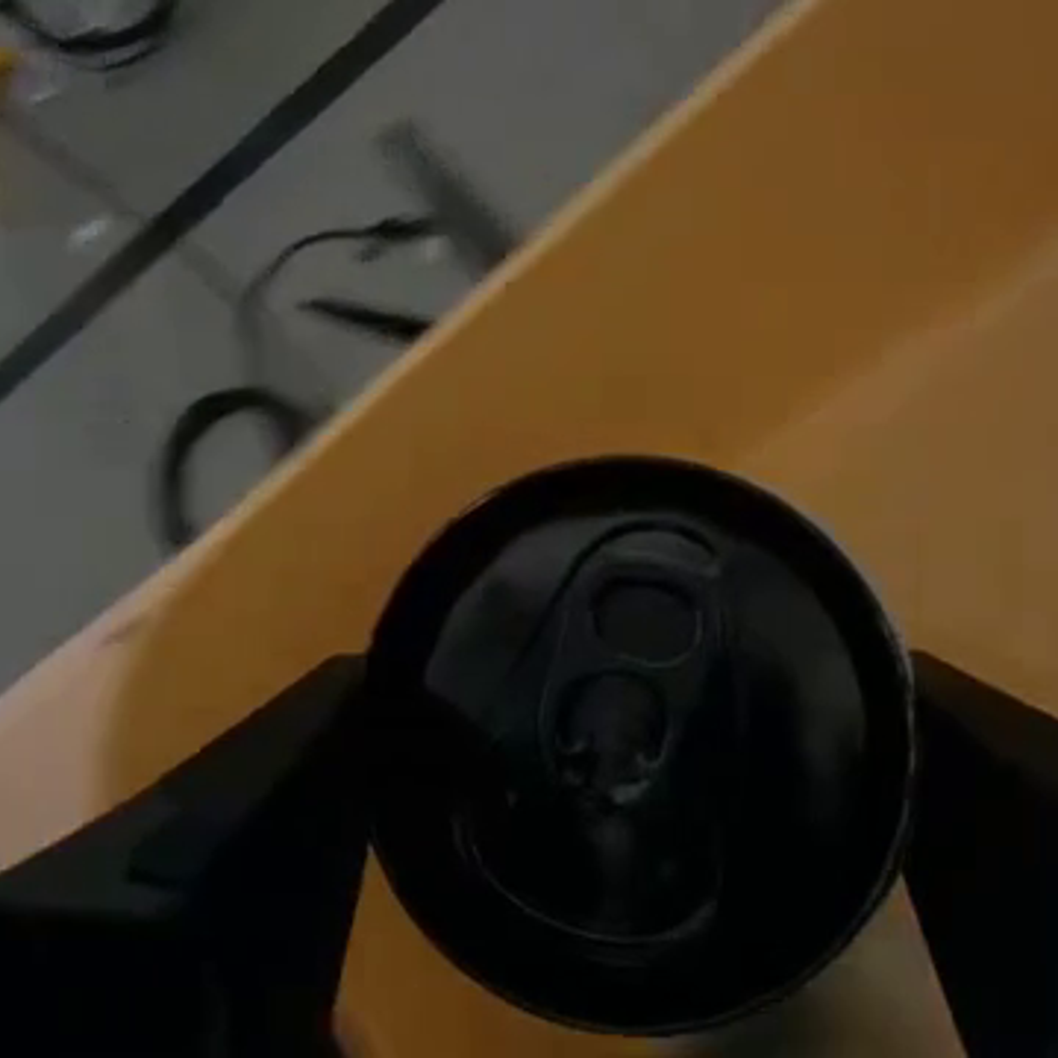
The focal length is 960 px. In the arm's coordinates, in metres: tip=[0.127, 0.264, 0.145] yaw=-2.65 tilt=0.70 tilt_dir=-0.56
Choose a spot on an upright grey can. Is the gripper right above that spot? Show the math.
Upright grey can: pixel (639, 739)
Spot straight below the gripper: (600, 703)
Gap right in the picture ≈ 0.009 m
Gap up in the picture ≈ -0.005 m
Picture right, in the arm's axes = (cos(yaw), sin(yaw)) = (cos(-2.65), sin(-2.65)) = (-0.882, -0.472)
Picture up, in the arm's axes = (-sin(yaw), cos(yaw)) = (0.472, -0.882)
Move = gap right × picture right + gap up × picture up = 0.009 × (-0.882, -0.472) + (-0.005) × (0.472, -0.882) = (-0.010, 0.000) m
Goal = tip + move = (0.127, 0.264) + (-0.010, 0.000) = (0.117, 0.264) m
Length of the move = √((-0.010)² + 0.000²) = 0.010 m
Lined up (within 0.02 m)? 0.010 < 0.02, so yes
